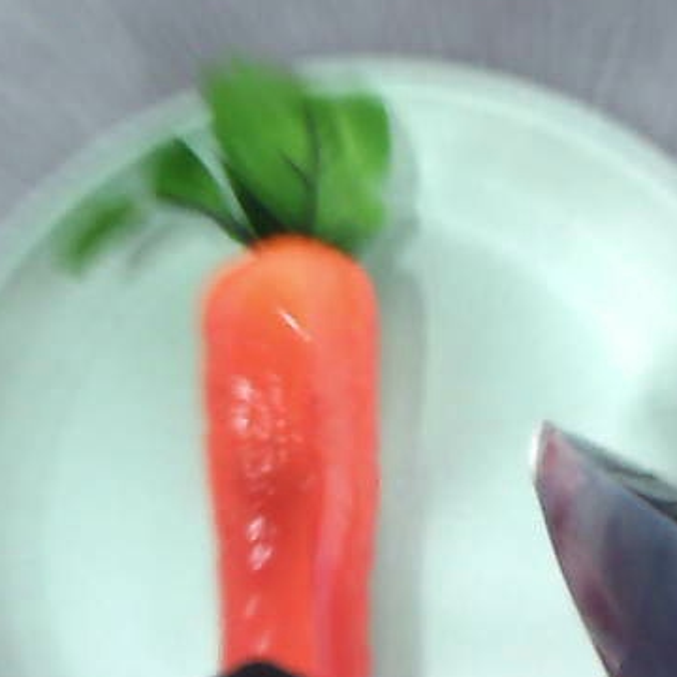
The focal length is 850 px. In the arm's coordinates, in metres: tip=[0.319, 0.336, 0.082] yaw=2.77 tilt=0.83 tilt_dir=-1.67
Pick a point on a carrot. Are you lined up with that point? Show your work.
Carrot: pixel (286, 433)
Where the gripper would land, going straight down: (295, 487)
Error right in the picture ≈ -0.001 m
Error up in the picture ≈ 0.010 m
Picture right, in the arm's axes = (cos(yaw), sin(yaw)) = (cos(2.77), sin(2.77)) = (-0.932, 0.363)
Picture up, in the arm's axes = (-sin(yaw), cos(yaw)) = (-0.363, -0.932)
Move = error right * picture right + error up * picture up = -0.001 * (-0.932, 0.363) + 0.010 * (-0.363, -0.932) = (-0.003, -0.010) m
Goal = tip + move = (0.319, 0.336) + (-0.003, -0.010) = (0.316, 0.326) m
Length of the move = sqrt((-0.003)^2 + (-0.010)^2) = 0.010 m
Lined up (within 0.02 m)? 0.010 < 0.02, so yes
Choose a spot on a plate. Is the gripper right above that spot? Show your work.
Plate: pixel (572, 322)
Where the gripper would land, going straight down: (295, 487)
Error right in the picture ≈ 0.058 m
Error up in the picture ≈ 0.039 m
Picture right, in the arm's axes = (cos(yaw), sin(yaw)) = (cos(2.77), sin(2.77)) = (-0.932, 0.363)
Picture up, in the arm's axes = (-sin(yaw), cos(yaw)) = (-0.363, -0.932)
Move = error right * picture right + error up * picture up = 0.058 * (-0.932, 0.363) + 0.039 * (-0.363, -0.932) = (-0.068, -0.015) m
Goal = tip + move = (0.319, 0.336) + (-0.068, -0.015) = (0.251, 0.321) m
Length of the move = sqrt((-0.068)^2 + (-0.015)^2) = 0.070 m
Lined up (within 0.02 m)? 0.070 >= 0.02, so no
